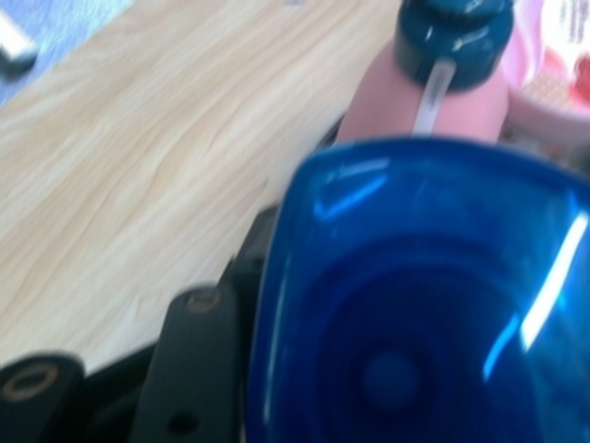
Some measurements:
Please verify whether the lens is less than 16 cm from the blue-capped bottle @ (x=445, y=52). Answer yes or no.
yes
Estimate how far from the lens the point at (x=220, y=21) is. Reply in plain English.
The camera sees the point at (x=220, y=21) at a depth of 30.9 cm.
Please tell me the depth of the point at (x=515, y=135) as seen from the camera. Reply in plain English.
The range from the camera to the point at (x=515, y=135) is 19.8 cm.
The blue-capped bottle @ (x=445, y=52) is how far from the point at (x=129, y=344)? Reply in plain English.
The real-world distance between the point at (x=129, y=344) and the blue-capped bottle @ (x=445, y=52) is approximately 21.9 cm.
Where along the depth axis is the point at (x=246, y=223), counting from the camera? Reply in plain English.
As far as I can tell, the point at (x=246, y=223) is 25.1 cm from the camera.
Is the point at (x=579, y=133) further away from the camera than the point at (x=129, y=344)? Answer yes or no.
no
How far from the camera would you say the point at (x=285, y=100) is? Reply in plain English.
From where the picture was taken, the point at (x=285, y=100) is about 27.8 cm away.
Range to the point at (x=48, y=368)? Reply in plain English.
Seen from the camera, the point at (x=48, y=368) lies at a depth of 6.5 cm.
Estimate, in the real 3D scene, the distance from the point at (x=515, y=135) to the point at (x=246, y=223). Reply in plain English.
The Euclidean distance from the point at (x=515, y=135) to the point at (x=246, y=223) measures 16.0 cm.
